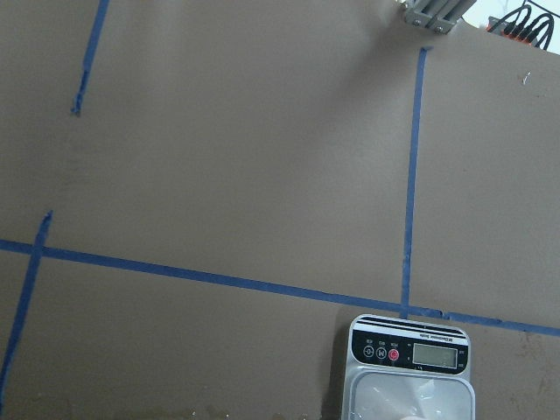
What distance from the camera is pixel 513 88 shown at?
57.1 cm

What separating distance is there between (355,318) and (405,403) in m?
0.099

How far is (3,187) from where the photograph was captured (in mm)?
411

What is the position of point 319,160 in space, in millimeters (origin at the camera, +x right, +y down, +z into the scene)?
(47, -62, 490)

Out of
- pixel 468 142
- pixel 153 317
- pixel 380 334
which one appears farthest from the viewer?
pixel 468 142

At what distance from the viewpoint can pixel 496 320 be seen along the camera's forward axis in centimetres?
50.2

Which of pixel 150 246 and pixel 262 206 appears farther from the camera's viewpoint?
pixel 262 206

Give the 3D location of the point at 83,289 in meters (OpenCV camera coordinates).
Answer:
(-0.199, 0.078, 0.411)

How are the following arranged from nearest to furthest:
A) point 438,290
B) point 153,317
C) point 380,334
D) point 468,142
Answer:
point 153,317 < point 380,334 < point 438,290 < point 468,142

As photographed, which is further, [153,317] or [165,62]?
[165,62]

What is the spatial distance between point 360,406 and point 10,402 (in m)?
0.339

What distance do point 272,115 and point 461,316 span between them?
1.092 ft

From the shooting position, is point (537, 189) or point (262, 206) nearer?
point (262, 206)

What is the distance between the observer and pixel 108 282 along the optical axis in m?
0.417

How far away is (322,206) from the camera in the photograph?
0.481 meters

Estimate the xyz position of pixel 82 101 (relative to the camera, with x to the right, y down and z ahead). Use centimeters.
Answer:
(-21.6, -12.1, 44.3)

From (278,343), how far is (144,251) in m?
0.174

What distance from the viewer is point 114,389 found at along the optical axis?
0.400m

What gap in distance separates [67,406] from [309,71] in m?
0.451

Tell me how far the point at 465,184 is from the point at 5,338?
21.44 inches

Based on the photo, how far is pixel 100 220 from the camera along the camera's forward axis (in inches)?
16.76

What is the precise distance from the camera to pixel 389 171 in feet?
1.664

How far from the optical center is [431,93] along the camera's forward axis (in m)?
0.540
